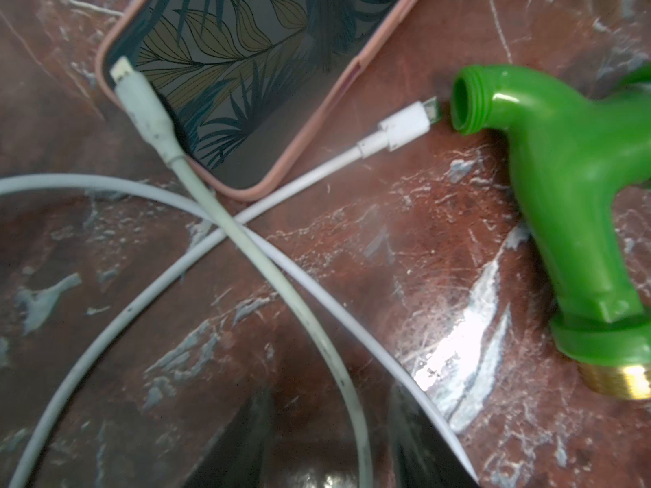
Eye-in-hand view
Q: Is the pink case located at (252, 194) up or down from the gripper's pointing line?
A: To aim directly at the pink case located at (252, 194), the end effector must shift, in its own frame, up.
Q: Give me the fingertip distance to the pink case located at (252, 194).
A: That's about 7.1 centimetres.
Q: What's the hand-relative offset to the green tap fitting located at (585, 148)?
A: 7.7 centimetres to the right, 7.5 centimetres up and 2.3 centimetres forward in the hand's frame.
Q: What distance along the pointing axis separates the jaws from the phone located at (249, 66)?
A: About 4.9 centimetres, forward only.
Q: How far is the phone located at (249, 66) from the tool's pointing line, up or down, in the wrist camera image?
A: A correction of 9.6 centimetres up.
